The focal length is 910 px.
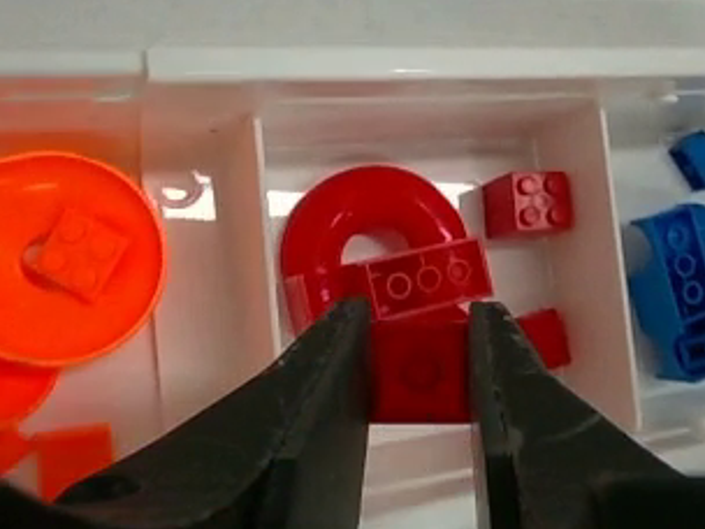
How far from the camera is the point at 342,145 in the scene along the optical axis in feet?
0.76

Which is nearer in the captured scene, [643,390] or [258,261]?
[258,261]

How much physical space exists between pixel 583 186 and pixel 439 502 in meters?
0.09

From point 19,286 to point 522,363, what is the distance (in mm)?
134

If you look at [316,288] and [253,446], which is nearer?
[253,446]

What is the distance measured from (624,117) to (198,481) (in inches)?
7.47

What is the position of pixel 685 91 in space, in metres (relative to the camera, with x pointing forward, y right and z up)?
(0.219, 0.084, 0.044)

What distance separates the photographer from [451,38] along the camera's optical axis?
0.26 m

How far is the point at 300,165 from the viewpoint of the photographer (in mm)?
236

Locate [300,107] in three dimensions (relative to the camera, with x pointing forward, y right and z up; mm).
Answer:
(200, -11, 34)

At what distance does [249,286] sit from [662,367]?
0.388ft

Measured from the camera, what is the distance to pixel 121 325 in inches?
8.33

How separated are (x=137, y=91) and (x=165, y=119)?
17 mm

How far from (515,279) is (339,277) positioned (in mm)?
56

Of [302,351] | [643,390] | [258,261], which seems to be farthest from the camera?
[643,390]

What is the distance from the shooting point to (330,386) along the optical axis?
0.11m

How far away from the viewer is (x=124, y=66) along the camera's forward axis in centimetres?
17.4

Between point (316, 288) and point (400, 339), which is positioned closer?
point (400, 339)

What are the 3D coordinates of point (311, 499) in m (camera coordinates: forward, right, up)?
(0.103, -0.004, -0.026)

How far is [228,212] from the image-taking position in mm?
233

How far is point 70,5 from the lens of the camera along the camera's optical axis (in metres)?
0.23

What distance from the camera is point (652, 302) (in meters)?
0.24

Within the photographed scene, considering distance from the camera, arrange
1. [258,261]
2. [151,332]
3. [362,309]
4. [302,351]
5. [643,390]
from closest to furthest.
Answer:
[302,351] → [362,309] → [258,261] → [151,332] → [643,390]
